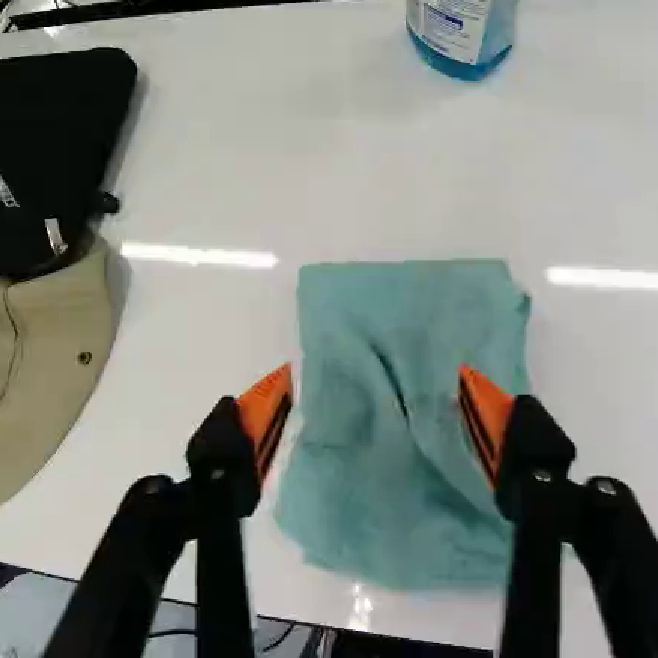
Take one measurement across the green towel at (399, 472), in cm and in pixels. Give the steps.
Actual span ≈ 22.1 cm
Endpoints: (389, 587), (420, 262)
Span in pixels = √((420 − 389)² + (587 − 262)²) = 326 px
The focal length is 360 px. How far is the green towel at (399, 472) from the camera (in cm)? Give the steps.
Depth = focal length × actual span ÷ span in pixels = 360 × 22.1 ÷ 326 = 24.4 cm
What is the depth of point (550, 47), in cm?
35.7
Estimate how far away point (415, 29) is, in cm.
34.9
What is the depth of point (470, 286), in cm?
26.7
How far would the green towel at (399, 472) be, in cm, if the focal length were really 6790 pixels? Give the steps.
Depth = focal length × actual span ÷ span in pixels = 6790 × 22.1 ÷ 326 = 460.3 cm
